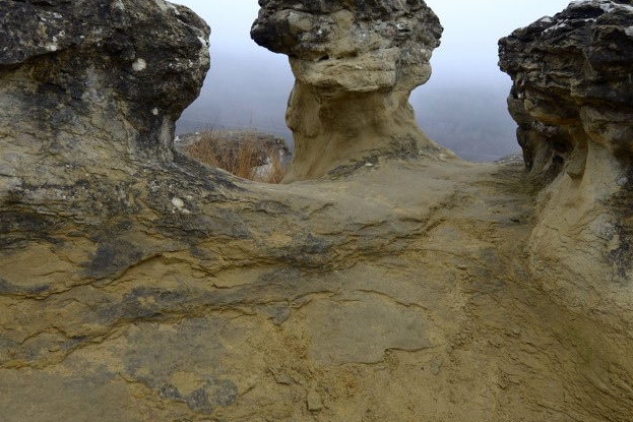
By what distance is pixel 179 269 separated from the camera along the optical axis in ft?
7.05

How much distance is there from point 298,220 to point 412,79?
2.20 meters

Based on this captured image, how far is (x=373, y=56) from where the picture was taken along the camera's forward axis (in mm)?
3689

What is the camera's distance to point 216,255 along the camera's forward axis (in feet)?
7.26

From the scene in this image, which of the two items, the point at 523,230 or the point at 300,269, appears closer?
the point at 300,269

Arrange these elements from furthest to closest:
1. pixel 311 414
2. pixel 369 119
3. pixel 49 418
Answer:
pixel 369 119, pixel 311 414, pixel 49 418

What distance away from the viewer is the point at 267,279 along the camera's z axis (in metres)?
2.31

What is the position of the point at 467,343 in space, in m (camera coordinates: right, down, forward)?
(0.67, 0.58, 2.54)

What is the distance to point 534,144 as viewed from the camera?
11.6 feet

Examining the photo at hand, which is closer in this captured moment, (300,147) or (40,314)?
(40,314)

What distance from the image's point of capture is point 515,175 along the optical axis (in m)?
3.50

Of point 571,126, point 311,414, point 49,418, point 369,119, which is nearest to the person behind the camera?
point 49,418

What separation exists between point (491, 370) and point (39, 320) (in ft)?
6.10

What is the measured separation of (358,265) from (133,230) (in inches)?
41.1

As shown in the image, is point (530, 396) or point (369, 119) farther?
point (369, 119)

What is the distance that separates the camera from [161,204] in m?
2.12

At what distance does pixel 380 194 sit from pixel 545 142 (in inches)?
46.6

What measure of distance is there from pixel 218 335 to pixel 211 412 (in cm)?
28

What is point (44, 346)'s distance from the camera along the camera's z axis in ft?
6.17

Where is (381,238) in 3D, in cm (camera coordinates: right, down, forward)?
(31, 12, 266)

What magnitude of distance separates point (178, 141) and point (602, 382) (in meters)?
6.59

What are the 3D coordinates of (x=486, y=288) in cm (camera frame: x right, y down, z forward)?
(80, 36, 267)

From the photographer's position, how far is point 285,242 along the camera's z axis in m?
2.37
